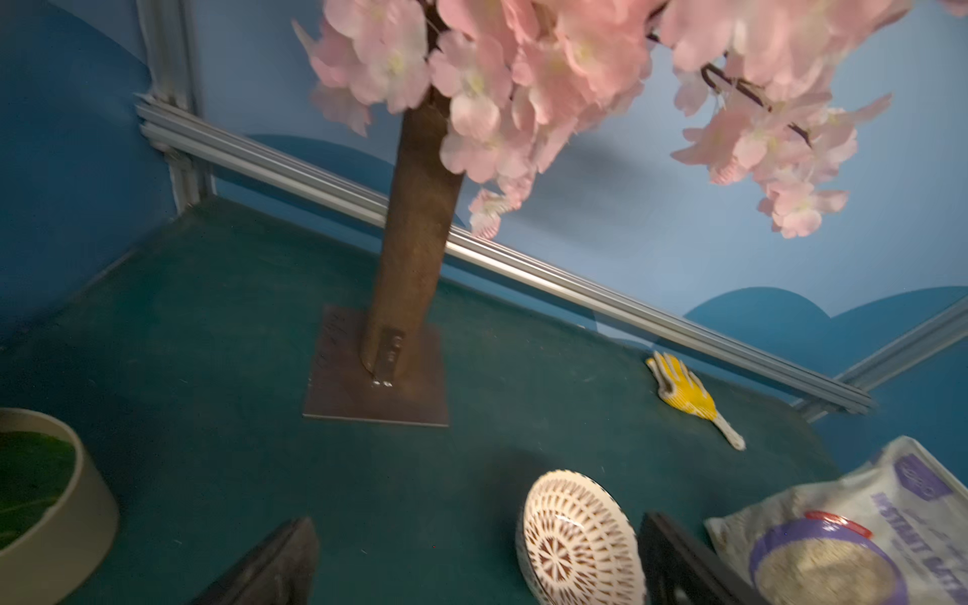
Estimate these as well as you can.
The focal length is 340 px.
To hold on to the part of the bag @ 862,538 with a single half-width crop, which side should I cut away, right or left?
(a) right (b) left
b
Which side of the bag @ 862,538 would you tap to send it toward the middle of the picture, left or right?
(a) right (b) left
a
